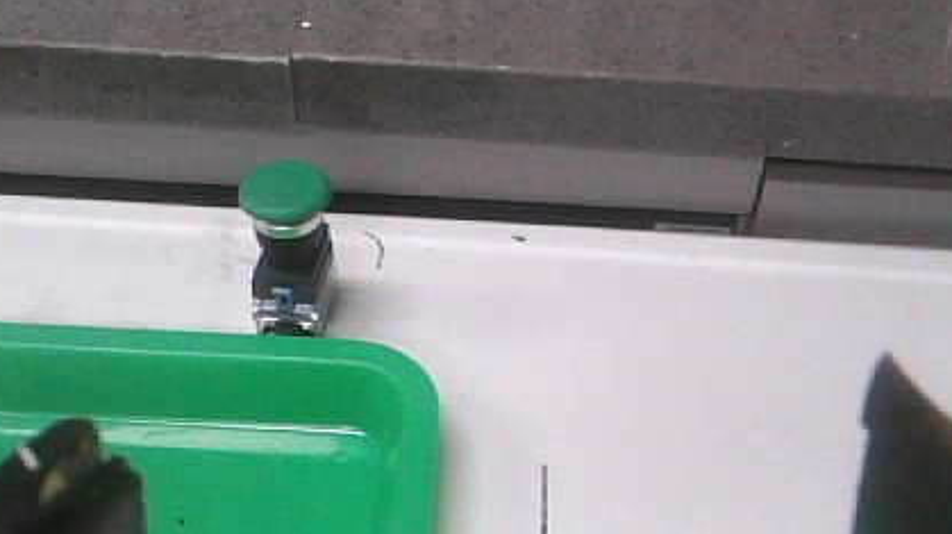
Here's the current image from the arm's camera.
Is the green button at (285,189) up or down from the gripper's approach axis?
Down.
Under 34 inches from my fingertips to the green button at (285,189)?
Yes.
